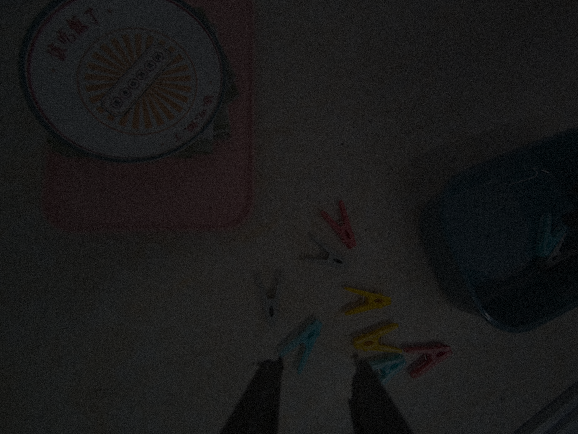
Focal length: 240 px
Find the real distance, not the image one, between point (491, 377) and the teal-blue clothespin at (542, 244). About 169 mm
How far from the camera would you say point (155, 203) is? About 290 mm
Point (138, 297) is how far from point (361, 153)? About 303 mm
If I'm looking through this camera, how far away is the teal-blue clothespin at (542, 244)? About 283 mm
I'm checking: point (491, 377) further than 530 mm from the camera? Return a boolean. False
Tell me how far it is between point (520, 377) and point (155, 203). About 478 mm
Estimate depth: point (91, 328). About 264 mm
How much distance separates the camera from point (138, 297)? About 272 mm
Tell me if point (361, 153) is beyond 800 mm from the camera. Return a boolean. False
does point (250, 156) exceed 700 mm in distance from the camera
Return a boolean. False
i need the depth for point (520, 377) About 267 mm
